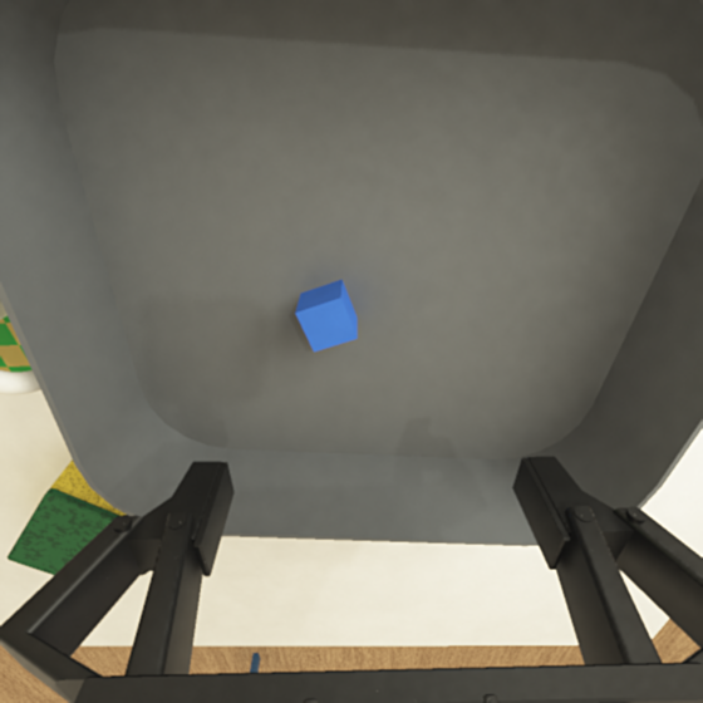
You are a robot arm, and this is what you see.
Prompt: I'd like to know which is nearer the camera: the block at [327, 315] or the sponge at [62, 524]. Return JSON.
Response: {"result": "block"}

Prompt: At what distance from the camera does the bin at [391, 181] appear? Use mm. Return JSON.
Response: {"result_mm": 184}

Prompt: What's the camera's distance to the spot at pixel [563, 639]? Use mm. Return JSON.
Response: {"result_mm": 432}

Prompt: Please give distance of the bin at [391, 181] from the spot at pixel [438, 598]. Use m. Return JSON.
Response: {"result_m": 0.385}

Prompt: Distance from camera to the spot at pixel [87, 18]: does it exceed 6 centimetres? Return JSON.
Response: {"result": true}

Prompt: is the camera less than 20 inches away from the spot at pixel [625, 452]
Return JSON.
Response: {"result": true}

